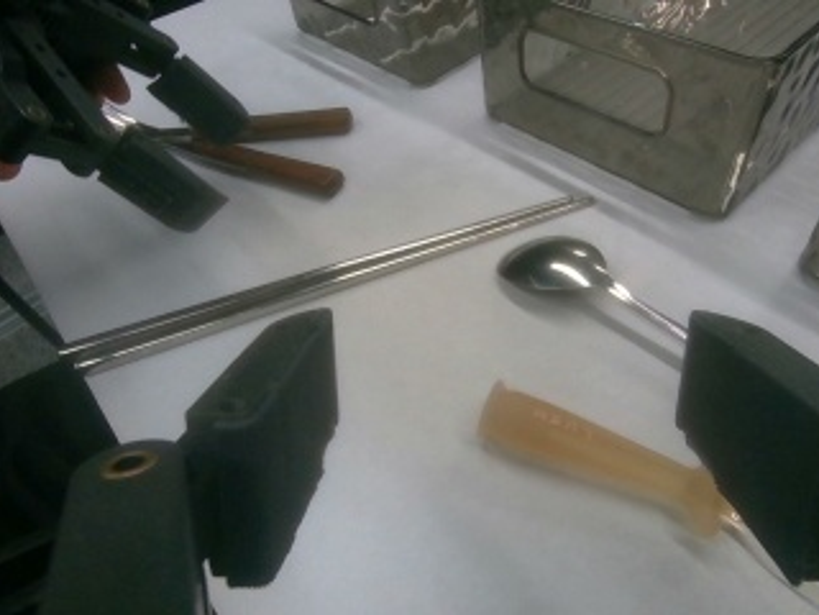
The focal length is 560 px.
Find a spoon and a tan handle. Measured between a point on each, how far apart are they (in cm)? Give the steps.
Spoon: at (554, 265), depth: about 23.6 cm
Tan handle: at (531, 429), depth: about 18.1 cm
Offset across the image: about 6.0 cm
Depth offset = 23.6 - 18.1 = 5.5 cm
Total distance = sqrt(offset across the image^2 + depth offset^2) = sqrt(6.0^2 + 5.5^2) = 8.1 cm
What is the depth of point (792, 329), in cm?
21.2
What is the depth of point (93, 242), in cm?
29.0
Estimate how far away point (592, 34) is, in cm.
23.5
